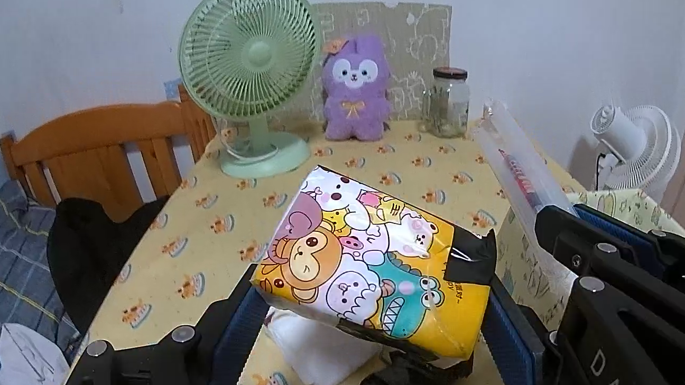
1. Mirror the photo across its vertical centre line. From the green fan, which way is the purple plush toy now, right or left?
Left
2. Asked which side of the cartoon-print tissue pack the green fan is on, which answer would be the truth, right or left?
Left
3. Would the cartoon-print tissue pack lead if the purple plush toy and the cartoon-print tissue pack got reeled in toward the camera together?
Yes
